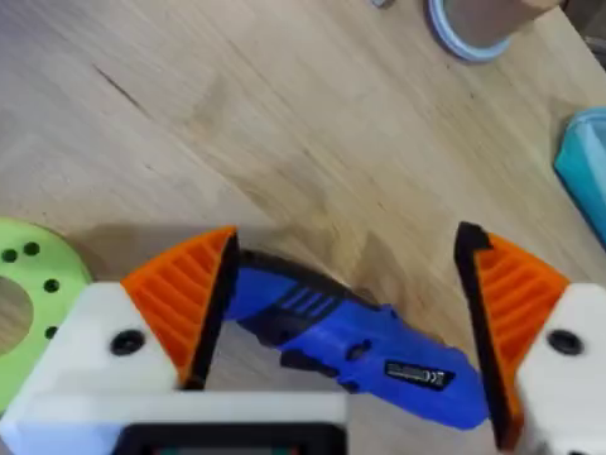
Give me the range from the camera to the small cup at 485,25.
12.1in
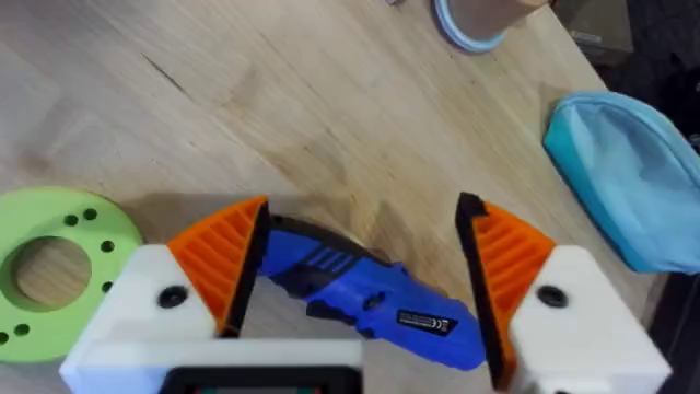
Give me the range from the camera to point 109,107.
9.2in
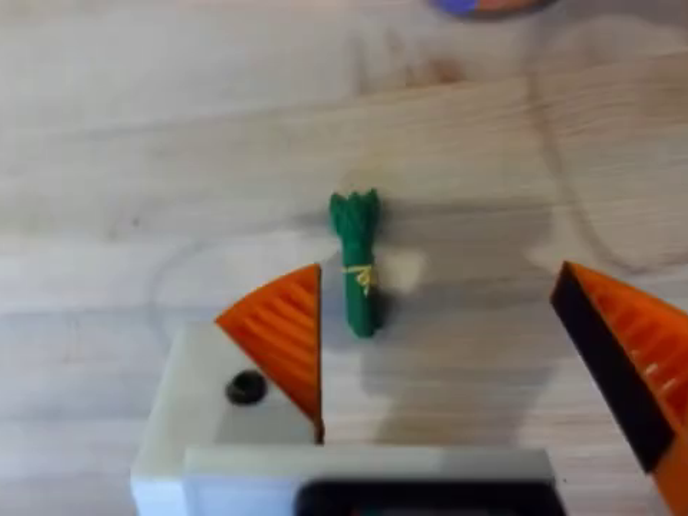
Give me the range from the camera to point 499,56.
14.4in
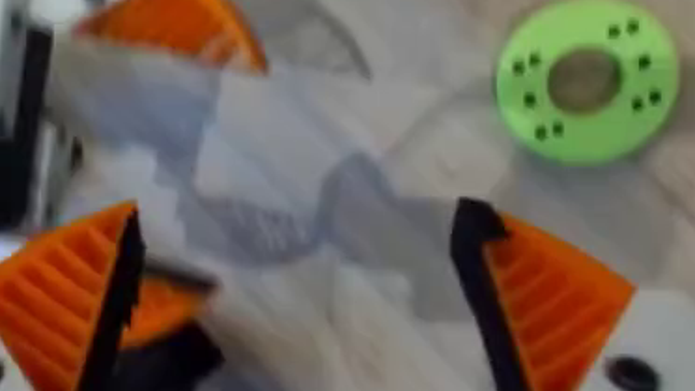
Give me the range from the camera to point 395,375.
17.4in
